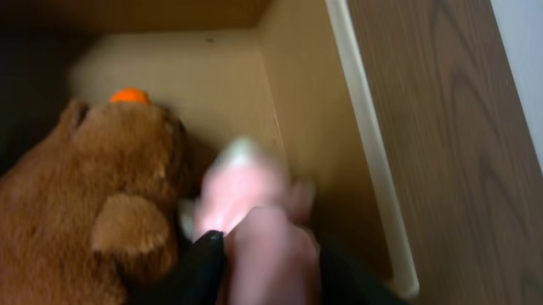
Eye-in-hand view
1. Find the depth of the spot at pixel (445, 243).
The depth is 270 mm.
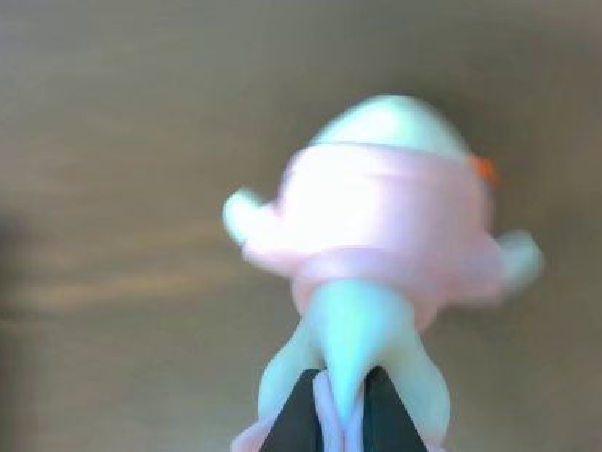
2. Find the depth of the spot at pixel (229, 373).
The depth is 260 mm.
